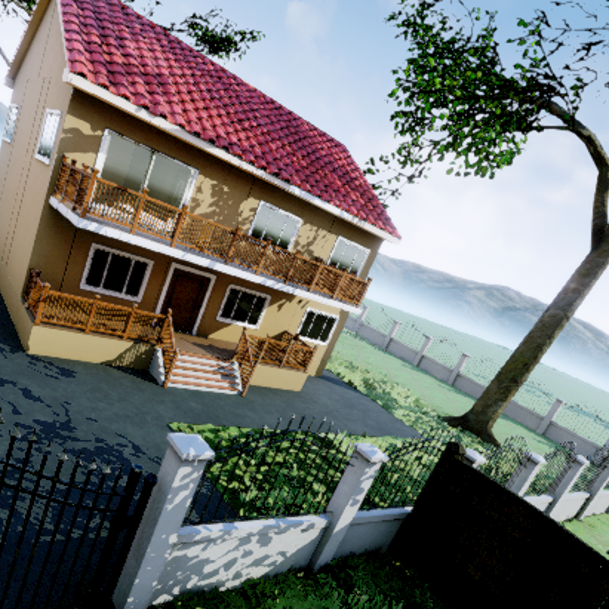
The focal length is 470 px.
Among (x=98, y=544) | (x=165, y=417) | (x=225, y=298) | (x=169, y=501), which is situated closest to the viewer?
(x=169, y=501)

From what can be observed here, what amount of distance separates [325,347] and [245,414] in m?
8.11

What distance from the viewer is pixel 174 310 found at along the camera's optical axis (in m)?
15.9

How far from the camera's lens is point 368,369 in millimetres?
27255

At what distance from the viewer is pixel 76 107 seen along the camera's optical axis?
12243 millimetres

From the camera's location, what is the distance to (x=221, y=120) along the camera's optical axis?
51.5 feet

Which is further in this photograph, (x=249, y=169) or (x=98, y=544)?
(x=249, y=169)

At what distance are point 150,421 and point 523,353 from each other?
17459mm

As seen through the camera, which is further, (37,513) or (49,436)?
(49,436)

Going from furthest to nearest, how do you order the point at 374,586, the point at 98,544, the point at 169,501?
the point at 374,586 > the point at 98,544 > the point at 169,501

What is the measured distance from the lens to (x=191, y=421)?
11.6m

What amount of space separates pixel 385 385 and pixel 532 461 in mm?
13143

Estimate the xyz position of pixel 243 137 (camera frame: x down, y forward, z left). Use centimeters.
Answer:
(-523, 1581, 204)

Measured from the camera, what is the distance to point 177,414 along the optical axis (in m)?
11.6

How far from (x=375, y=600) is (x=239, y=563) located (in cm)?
247

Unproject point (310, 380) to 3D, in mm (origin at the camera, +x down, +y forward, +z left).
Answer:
(3325, 20421, -186)

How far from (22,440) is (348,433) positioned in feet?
34.5

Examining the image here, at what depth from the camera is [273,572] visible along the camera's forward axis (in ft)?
23.2

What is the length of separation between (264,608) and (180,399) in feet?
23.5

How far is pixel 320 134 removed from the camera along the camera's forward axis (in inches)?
890

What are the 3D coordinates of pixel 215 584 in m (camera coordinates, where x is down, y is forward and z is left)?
(4.06, 6.31, 1.28)

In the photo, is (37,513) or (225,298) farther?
(225,298)

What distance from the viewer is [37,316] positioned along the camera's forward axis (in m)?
11.3
